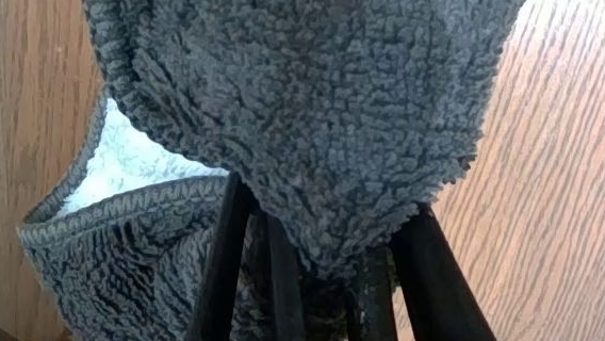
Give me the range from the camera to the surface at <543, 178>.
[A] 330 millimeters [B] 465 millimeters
[B] 465 millimeters
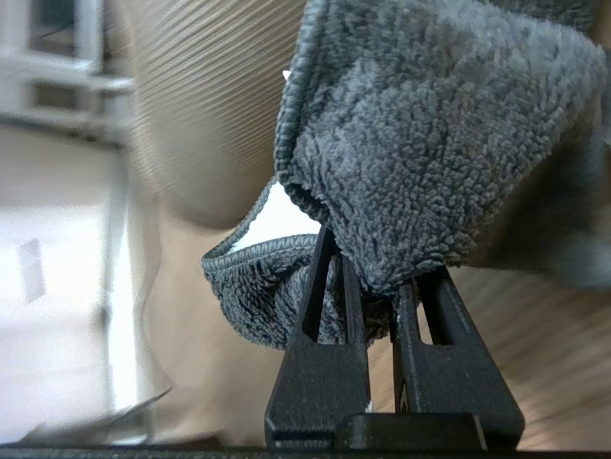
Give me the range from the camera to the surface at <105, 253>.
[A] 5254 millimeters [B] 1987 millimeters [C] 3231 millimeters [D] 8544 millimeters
[B] 1987 millimeters
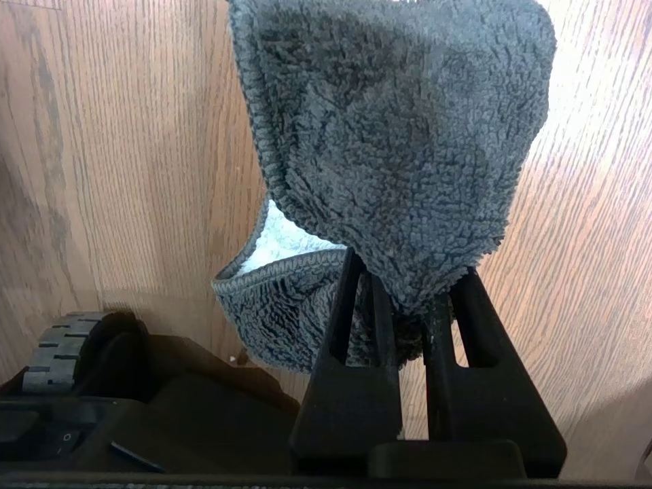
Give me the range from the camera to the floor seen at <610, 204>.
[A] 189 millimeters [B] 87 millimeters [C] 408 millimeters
[C] 408 millimeters
